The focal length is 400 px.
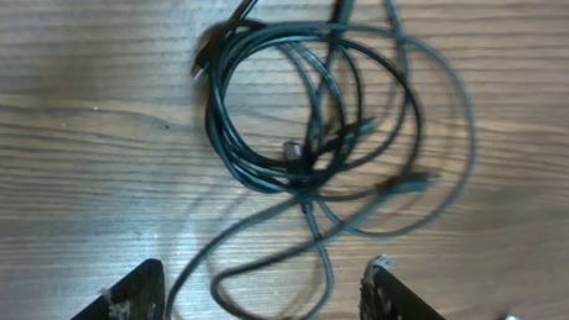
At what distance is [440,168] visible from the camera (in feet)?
0.994

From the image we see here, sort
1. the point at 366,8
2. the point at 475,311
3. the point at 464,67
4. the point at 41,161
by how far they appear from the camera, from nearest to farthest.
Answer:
the point at 41,161 → the point at 366,8 → the point at 464,67 → the point at 475,311

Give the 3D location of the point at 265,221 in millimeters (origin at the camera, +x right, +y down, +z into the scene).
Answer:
(-13, 41, 273)

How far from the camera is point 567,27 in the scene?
0.981 ft

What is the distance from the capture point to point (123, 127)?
0.227 m

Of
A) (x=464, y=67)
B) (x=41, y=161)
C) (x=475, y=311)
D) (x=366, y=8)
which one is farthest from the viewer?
(x=475, y=311)

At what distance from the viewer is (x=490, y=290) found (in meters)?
0.359

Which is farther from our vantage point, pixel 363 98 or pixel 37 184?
pixel 363 98

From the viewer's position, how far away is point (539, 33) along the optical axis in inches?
11.56

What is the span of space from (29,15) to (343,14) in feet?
0.571

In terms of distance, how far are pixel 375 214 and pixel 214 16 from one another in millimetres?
177

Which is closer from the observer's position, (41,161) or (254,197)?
(41,161)

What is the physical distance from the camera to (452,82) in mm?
284

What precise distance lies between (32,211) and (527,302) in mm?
409

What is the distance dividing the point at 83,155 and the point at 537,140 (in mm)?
330

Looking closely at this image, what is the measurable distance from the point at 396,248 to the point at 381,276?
0.241 meters

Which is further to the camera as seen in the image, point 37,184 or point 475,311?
point 475,311

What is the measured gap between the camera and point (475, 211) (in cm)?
32.6

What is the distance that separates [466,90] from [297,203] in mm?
146

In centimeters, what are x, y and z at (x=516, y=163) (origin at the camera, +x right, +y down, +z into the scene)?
(18.3, 0.3, 32.4)

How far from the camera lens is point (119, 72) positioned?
0.218 meters

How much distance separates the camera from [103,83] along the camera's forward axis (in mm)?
217

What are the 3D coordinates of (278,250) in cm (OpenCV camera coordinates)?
(-0.4, 6.3, 28.3)
